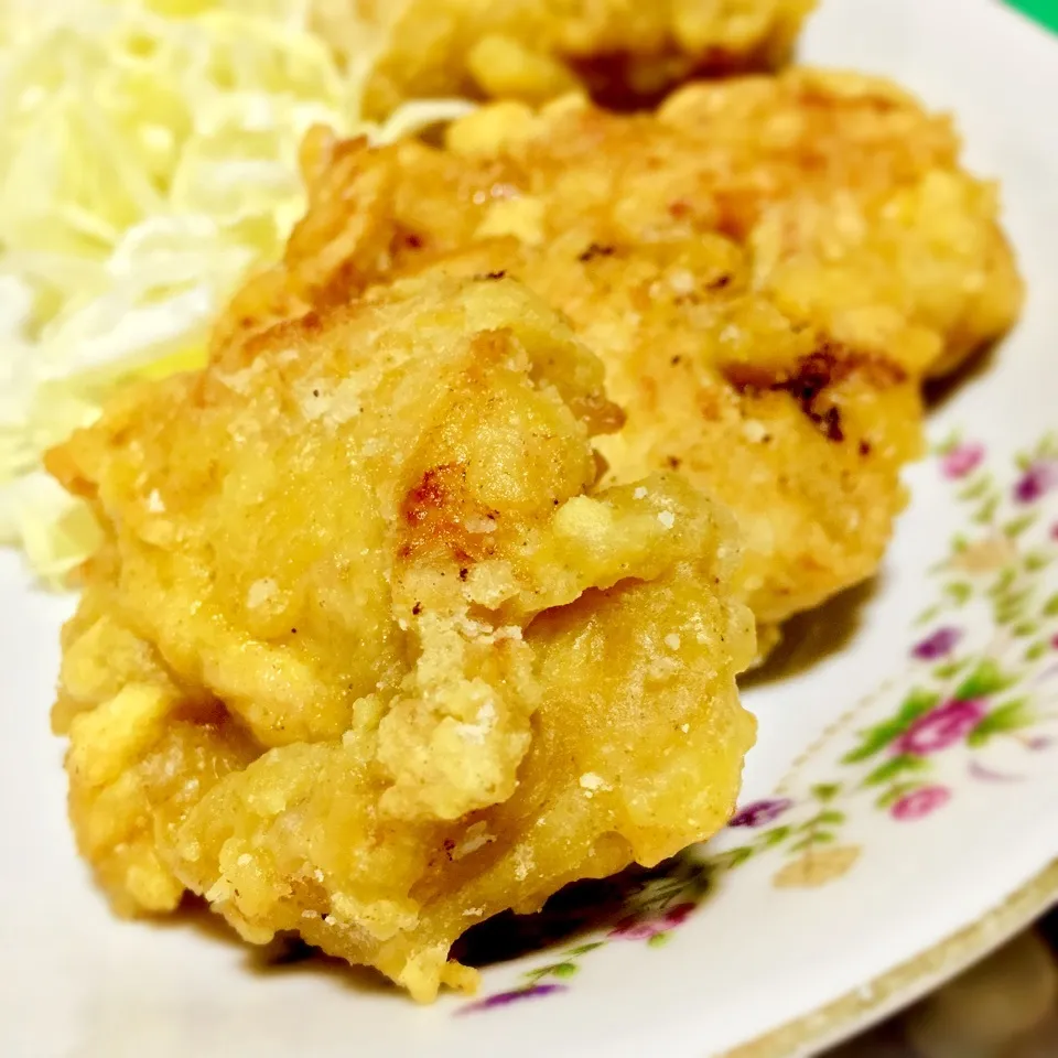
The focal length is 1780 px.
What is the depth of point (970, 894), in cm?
10.8
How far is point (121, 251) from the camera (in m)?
0.174
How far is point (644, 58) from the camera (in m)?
0.186
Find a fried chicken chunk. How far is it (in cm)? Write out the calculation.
Pixel: (708, 285)
Edge pixels: (305, 164), (961, 357)
Apparent size = √((961 - 305)² + (357 - 164)²) = 684 px
Real size ≈ 5.8 cm
Distance = focal length · real size / apparent size = 1780 · 5.8 / 684 = 15.1 cm
